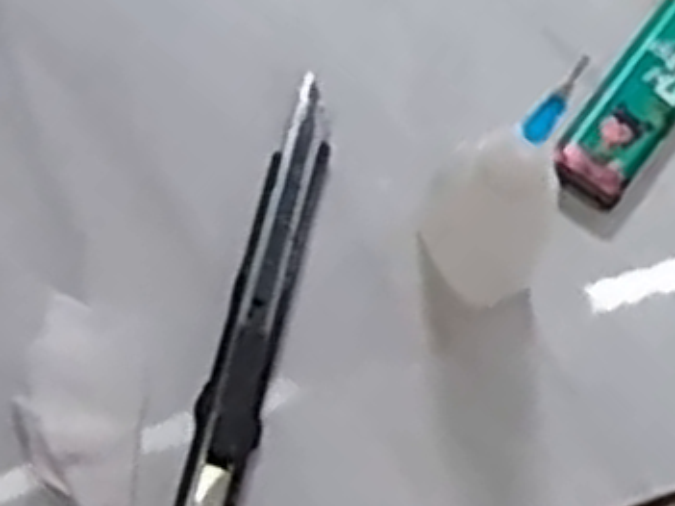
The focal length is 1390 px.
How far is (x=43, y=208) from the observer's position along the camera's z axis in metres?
0.375

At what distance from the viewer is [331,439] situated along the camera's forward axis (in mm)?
359

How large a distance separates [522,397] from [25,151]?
0.149m

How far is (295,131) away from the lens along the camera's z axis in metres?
0.384

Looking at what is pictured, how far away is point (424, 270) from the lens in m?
0.379

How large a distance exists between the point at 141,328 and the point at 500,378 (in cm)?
9.4

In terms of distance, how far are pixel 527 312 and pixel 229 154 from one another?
3.54 inches

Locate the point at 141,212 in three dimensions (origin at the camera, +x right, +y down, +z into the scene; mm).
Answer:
(-53, -11, 374)

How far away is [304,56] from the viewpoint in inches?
15.64

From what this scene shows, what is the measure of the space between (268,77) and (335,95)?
0.064 ft

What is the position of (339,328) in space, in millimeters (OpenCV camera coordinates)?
(0, 20, 370)

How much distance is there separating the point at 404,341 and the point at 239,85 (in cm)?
8.5

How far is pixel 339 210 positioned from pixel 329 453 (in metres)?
0.066

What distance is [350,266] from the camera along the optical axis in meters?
0.376

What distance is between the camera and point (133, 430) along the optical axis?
0.351 m

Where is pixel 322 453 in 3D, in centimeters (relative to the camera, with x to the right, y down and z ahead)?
(-0.4, 5.1, 35.8)

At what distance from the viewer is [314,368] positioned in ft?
1.197

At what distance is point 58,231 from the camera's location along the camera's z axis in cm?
37.3
